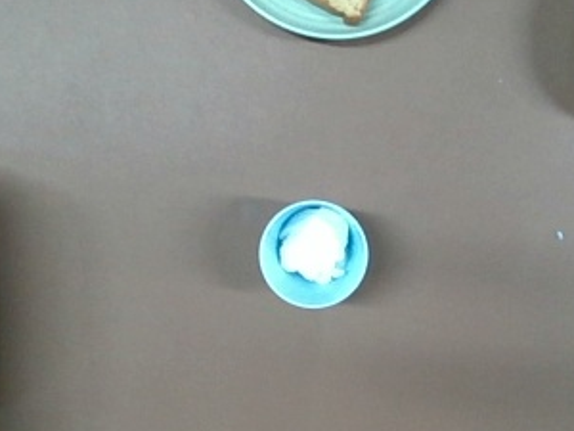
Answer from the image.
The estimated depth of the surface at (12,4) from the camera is 60 cm.
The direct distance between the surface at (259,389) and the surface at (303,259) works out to 13 cm.
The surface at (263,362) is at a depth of 62 cm.
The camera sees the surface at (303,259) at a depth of 58 cm.
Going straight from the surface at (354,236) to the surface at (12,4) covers 32 cm.
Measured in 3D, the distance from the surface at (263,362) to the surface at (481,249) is 20 cm.
